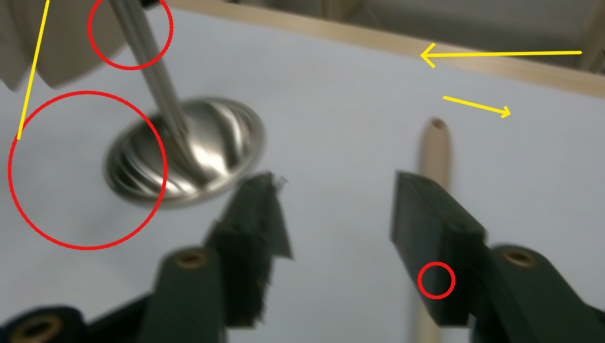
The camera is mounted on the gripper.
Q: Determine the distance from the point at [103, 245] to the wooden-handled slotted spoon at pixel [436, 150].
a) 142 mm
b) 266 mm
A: b
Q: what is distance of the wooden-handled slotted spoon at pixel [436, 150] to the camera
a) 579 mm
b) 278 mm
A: b
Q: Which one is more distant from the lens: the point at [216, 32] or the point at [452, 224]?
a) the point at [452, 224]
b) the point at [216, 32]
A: b
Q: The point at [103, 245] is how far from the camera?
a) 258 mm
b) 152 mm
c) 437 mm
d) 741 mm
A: a
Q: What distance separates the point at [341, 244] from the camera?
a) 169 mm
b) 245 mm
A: b
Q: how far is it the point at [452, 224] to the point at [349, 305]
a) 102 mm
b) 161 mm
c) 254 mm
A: b
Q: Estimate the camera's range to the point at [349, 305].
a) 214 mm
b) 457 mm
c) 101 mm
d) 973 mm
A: a
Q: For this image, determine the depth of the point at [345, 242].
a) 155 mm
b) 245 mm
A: b
